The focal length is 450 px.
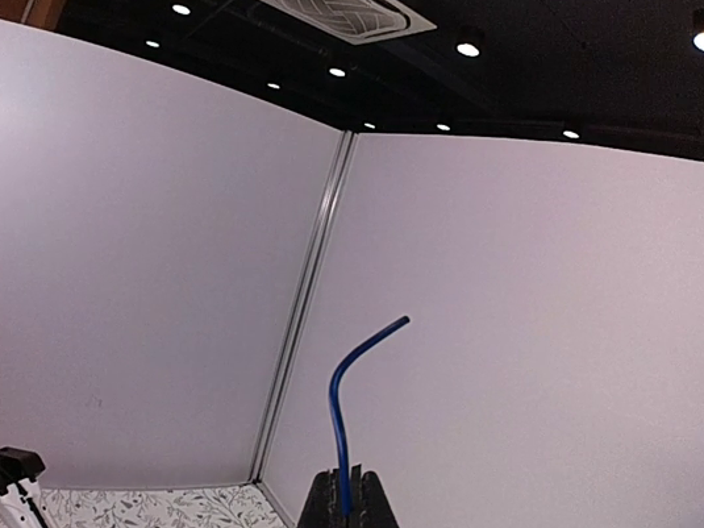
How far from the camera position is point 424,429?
2.427 ft

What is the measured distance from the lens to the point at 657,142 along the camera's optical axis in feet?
10.44

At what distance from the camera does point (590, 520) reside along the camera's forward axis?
0.48 meters

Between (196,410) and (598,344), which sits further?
(196,410)

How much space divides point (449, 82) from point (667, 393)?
12.917 feet

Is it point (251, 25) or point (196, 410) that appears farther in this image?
point (251, 25)

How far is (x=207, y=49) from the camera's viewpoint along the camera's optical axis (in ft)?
13.60

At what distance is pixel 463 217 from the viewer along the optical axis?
29.90 inches

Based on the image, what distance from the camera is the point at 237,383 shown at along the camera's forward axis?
104.7cm

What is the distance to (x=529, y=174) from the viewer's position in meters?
0.67

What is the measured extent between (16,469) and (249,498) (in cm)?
71.2

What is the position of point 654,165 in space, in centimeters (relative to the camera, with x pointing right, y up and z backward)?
(40.7, 13.1, -49.9)

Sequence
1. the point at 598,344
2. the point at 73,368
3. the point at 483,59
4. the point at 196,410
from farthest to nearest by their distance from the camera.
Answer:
the point at 483,59 > the point at 196,410 > the point at 73,368 > the point at 598,344

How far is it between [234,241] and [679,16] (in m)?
3.23

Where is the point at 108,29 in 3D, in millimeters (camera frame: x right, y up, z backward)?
(-2390, 2309, -3557)

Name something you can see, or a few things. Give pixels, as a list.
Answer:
- blue cable [336, 406]

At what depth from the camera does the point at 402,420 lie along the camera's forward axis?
0.78 meters

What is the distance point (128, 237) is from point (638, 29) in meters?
3.50
